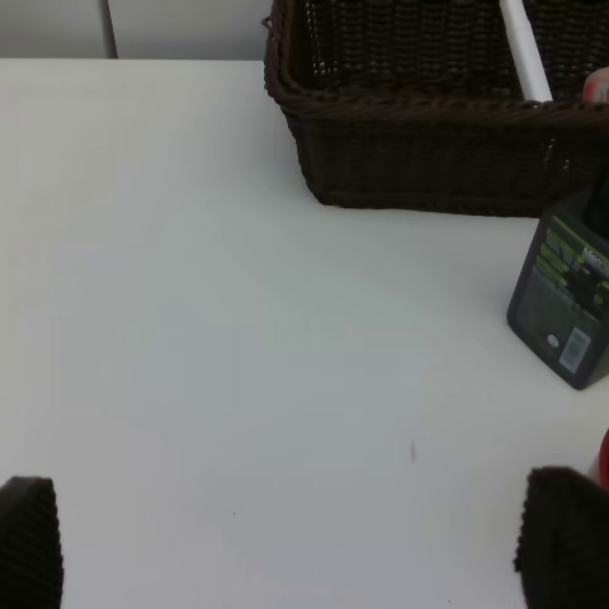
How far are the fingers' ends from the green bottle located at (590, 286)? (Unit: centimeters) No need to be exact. From the fingertips, the distance to the green bottle located at (590, 286) comes to 31 cm.
